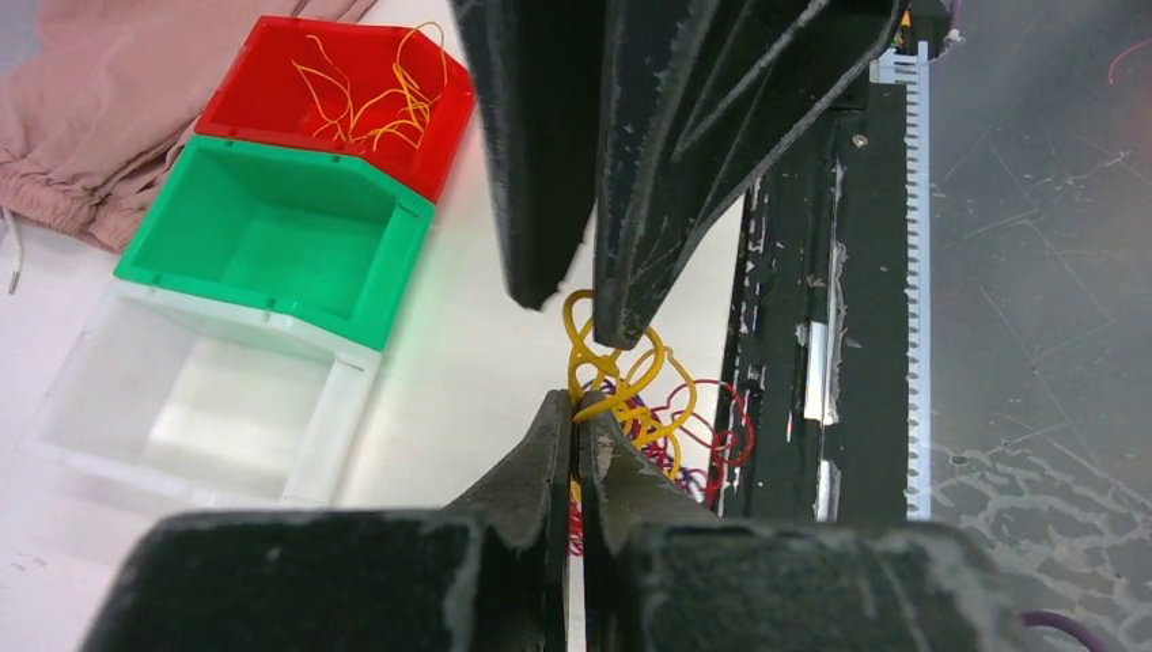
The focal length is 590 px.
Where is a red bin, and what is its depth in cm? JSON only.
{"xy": [265, 109], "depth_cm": 47.6}
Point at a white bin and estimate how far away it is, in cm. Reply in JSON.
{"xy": [205, 400], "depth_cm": 43.7}
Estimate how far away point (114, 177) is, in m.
0.47
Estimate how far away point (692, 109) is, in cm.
8.9
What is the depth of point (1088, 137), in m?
0.44
